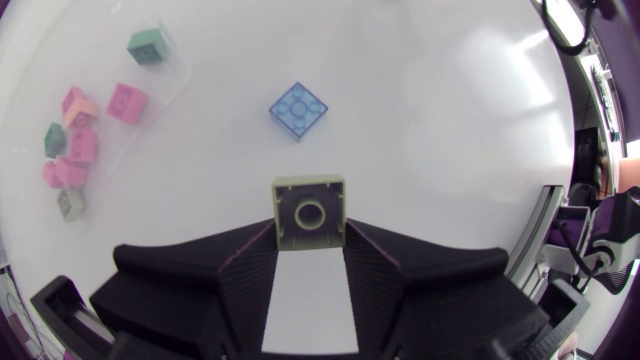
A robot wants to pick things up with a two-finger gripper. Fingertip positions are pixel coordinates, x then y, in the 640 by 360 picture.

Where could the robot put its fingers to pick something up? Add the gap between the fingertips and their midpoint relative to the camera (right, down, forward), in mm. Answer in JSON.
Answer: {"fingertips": [[273, 92], [322, 138]], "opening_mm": 54, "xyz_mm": [-10, -37, 173]}

